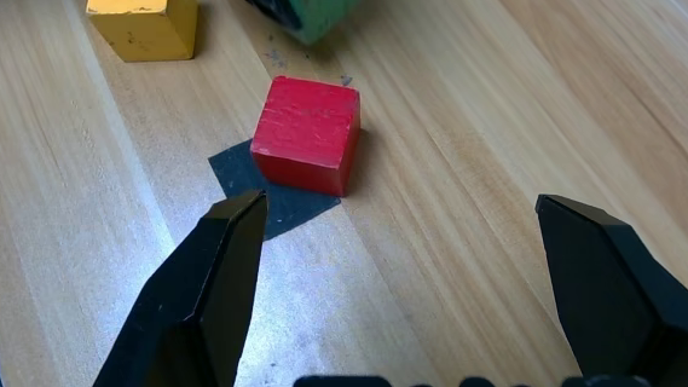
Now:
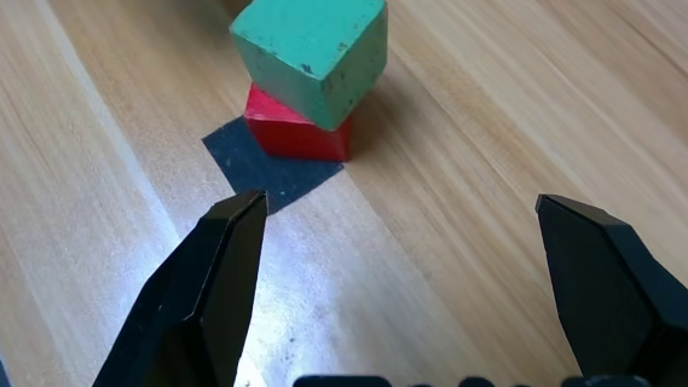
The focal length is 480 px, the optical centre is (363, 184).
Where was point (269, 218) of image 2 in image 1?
[264, 243]
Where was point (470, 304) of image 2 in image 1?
[447, 349]
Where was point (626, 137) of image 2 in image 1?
[616, 202]
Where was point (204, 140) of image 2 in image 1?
[210, 160]
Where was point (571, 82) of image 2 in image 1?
[569, 143]
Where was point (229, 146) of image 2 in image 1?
[233, 169]
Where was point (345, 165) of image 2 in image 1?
[342, 200]
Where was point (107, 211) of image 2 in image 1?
[110, 218]
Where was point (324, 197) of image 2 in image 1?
[319, 229]
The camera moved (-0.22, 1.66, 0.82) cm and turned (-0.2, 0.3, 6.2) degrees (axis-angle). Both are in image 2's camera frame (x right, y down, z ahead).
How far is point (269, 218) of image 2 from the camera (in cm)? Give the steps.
Same point in image 1: (264, 243)
Lens distortion: small
With the camera's turn undone = (264, 243) rotated by (0.2, -0.3, -6.2) degrees = (268, 252)
Disparity in y = 252 - 218 = 34 px
Pixels from centre = 252 - 184 = 68 px
Depth = (focal length * move down - pixels from centre * move ahead) / disparity = (480 * 1.66 - 68 * 0.82) / 34 = (796.8 - 55.76) / 34 = 741.04 / 34 = 21.8 cm
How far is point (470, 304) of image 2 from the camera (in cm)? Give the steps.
Same point in image 1: (447, 349)
Lens distortion: small
With the camera's turn undone = (447, 349) rotated by (0.2, -0.3, -6.2) degrees = (462, 337)
Disparity in y = 337 - 304 = 33 px
Pixels from centre = 337 - 184 = 153 px
Depth = (focal length * move down - pixels from centre * move ahead) / disparity = (480 * 1.66 - 153 * 0.82) / 33 = (796.8 - 125.46) / 33 = 671.34 / 33 = 20.3 cm
